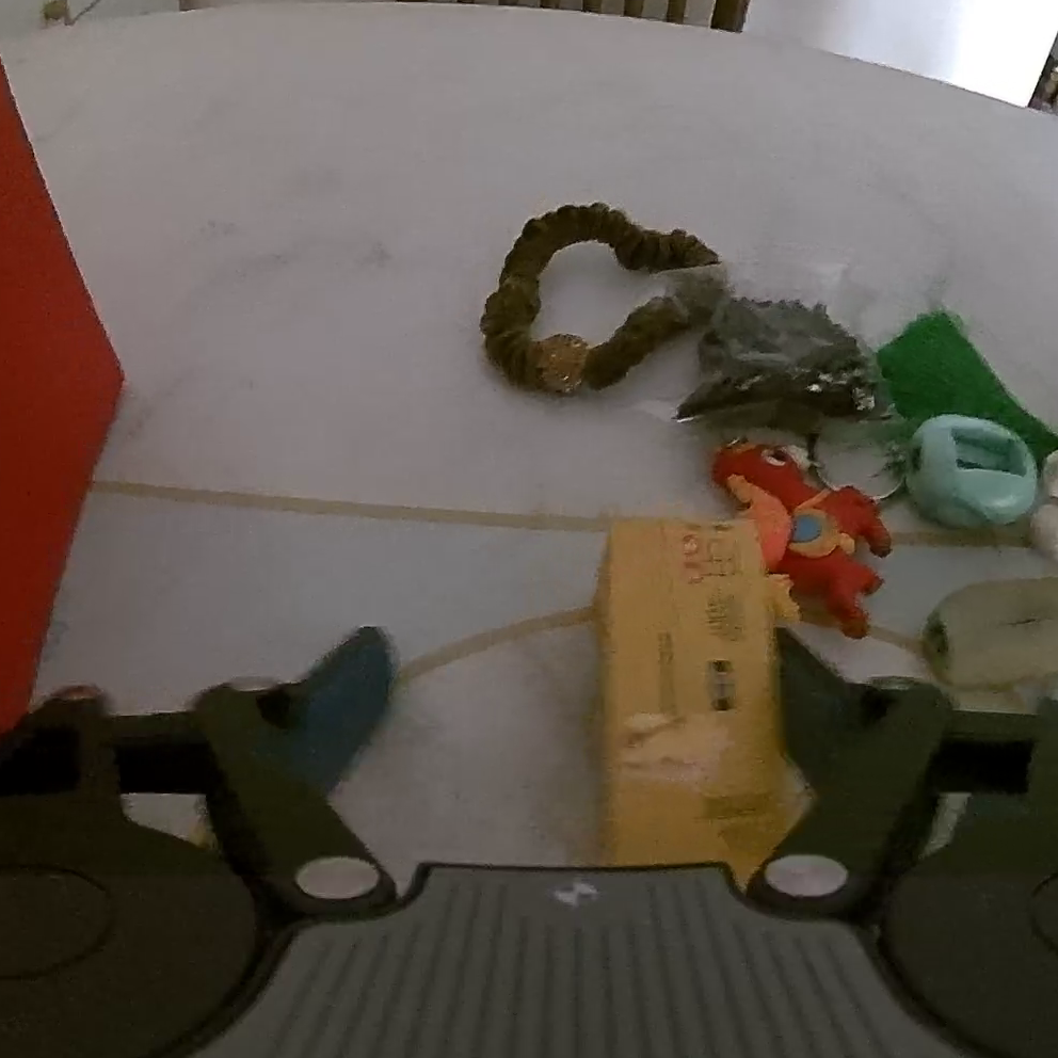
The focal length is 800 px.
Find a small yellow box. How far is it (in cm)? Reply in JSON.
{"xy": [702, 783], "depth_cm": 11.6}
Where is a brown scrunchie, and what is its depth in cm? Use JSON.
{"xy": [555, 364], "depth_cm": 20.4}
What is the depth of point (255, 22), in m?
0.34
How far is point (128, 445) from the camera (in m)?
0.19
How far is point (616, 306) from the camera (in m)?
0.23
